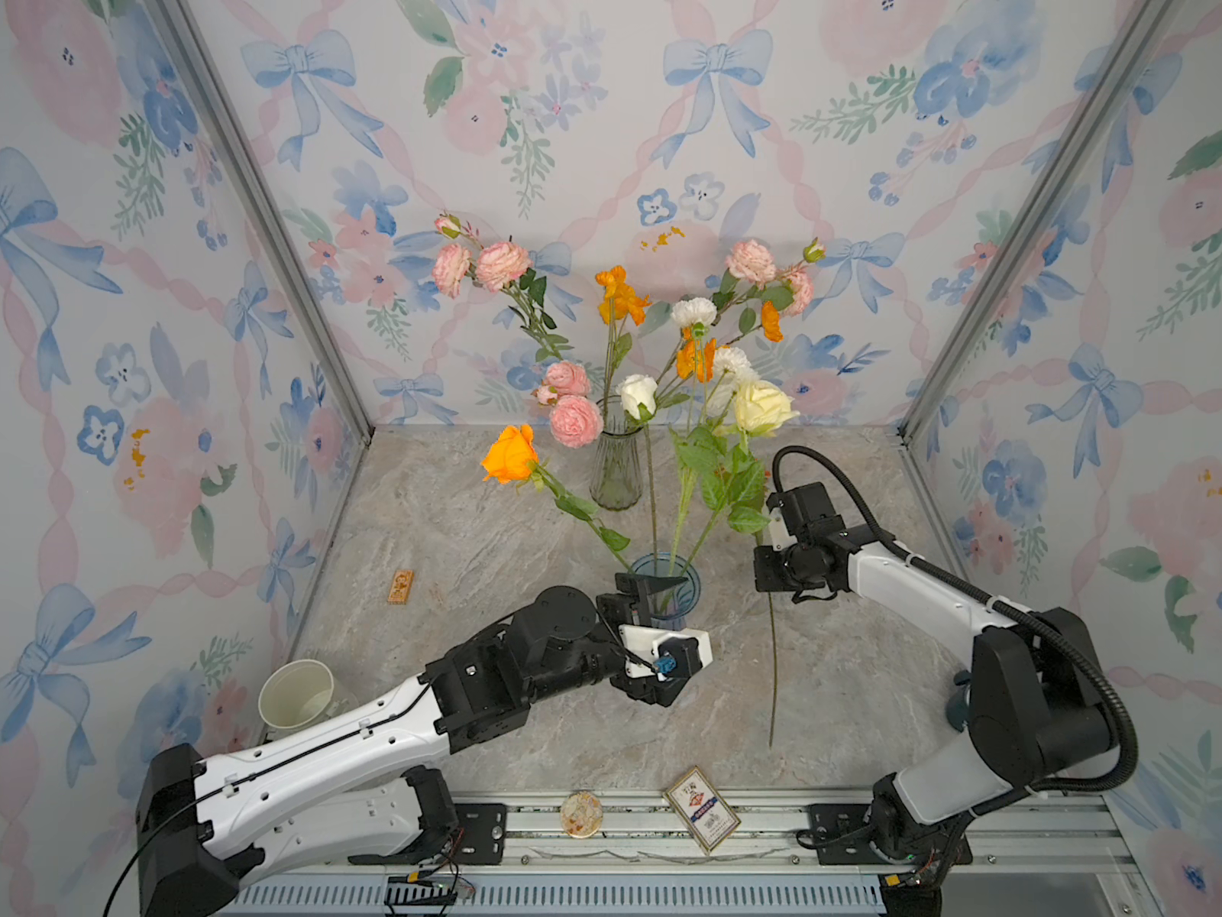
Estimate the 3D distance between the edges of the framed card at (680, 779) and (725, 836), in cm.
8.6
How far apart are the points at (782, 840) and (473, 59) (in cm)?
112.9
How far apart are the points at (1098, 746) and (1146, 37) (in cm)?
84.9
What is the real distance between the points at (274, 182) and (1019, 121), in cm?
109.8
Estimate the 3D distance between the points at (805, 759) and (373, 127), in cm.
110.5
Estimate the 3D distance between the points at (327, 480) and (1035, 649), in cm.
113.5
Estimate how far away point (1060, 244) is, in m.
0.868
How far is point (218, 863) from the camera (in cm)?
43.1
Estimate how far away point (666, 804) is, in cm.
78.4
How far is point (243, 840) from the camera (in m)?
0.437
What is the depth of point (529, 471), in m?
0.647
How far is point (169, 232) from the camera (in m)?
0.776
